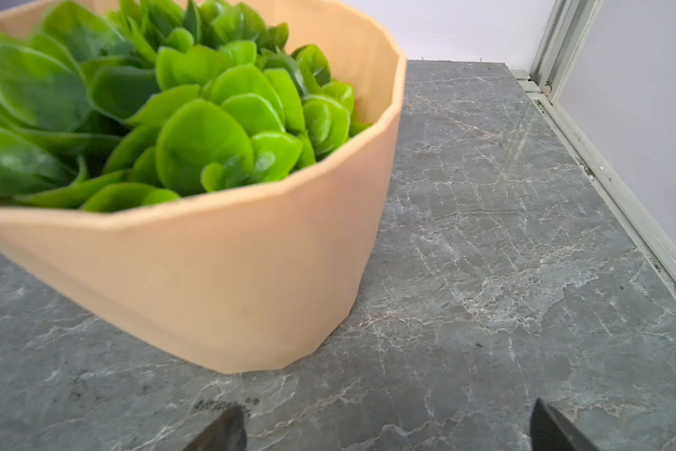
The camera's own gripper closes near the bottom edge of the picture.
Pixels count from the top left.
Measure the sideways offset of the leafy plant pot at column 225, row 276 from the jaws. Left by 4.1 cm.
How far is the leafy plant pot beyond where the jaws currently end, along the gripper axis? Roughly 0.8 cm.
I want to point straight at the leafy plant pot. In my camera view, up or down? Up.
